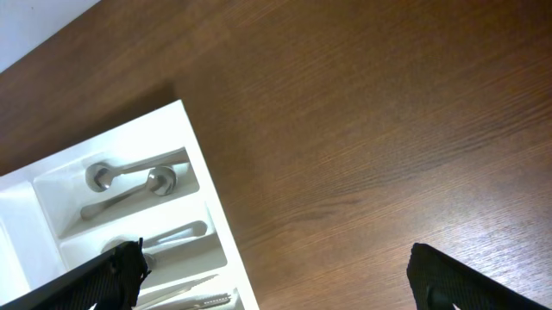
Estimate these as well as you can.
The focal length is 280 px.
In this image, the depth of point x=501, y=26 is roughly 323 mm.
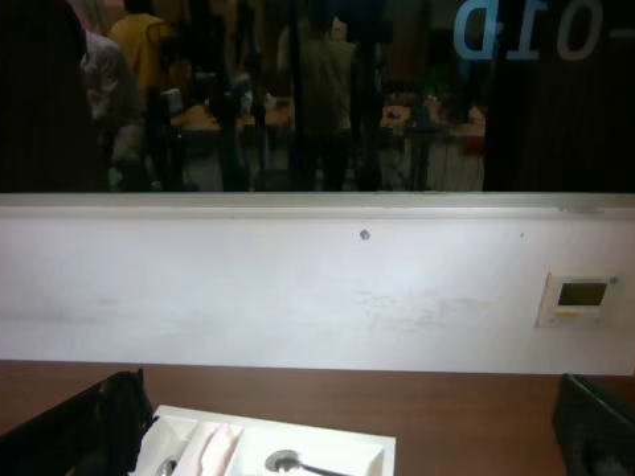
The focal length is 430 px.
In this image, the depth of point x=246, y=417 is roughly 828 mm.
